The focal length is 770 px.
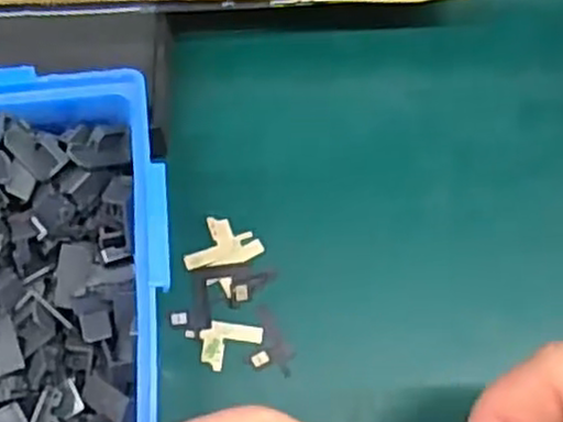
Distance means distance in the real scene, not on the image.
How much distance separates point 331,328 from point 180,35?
134 mm

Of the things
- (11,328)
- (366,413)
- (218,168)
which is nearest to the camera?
(11,328)

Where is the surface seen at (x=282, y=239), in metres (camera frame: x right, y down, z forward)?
(0.000, 0.010, 0.290)

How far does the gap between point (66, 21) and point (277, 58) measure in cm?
8.5

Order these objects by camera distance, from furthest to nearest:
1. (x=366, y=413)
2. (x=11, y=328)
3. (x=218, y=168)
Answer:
(x=218, y=168) → (x=366, y=413) → (x=11, y=328)

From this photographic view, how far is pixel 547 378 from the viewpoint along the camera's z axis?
7.47 inches

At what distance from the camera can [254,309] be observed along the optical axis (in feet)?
0.93

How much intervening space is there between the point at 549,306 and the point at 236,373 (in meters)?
0.11

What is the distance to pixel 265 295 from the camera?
0.931 feet

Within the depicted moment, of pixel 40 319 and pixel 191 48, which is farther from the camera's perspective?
pixel 191 48

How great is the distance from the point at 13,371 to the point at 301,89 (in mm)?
151

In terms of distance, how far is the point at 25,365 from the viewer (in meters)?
0.25

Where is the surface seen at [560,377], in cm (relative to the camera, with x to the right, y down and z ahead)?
(6.4, 3.8, 18.8)

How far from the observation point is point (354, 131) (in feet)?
0.99

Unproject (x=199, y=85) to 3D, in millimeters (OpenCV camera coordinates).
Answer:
(-34, -51, 312)

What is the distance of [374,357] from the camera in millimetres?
279

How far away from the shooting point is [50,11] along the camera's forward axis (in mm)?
291

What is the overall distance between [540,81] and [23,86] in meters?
0.20

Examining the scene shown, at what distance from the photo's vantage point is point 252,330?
28.0 centimetres

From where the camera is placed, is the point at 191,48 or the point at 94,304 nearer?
the point at 94,304

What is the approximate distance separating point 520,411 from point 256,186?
0.14m

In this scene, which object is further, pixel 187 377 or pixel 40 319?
pixel 187 377

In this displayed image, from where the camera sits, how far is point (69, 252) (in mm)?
253
